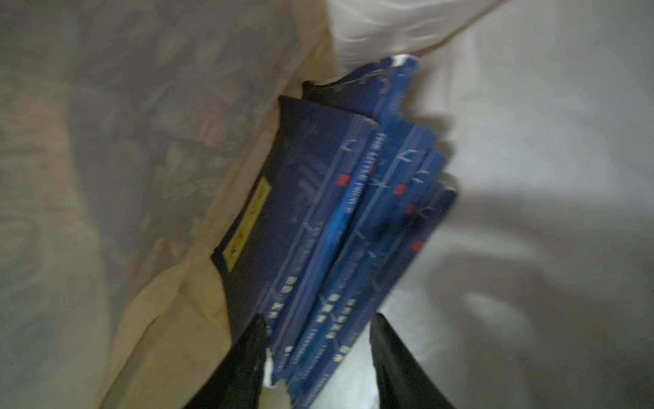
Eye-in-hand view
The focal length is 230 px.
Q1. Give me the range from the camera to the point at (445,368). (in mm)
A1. About 115 mm

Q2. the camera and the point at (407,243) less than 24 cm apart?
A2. Yes

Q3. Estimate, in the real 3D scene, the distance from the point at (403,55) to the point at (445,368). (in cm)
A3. About 15.1 cm

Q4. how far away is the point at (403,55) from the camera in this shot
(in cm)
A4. About 12.0 cm

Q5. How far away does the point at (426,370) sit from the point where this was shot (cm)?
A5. About 12.1 cm

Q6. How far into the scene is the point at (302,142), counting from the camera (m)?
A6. About 0.175 m

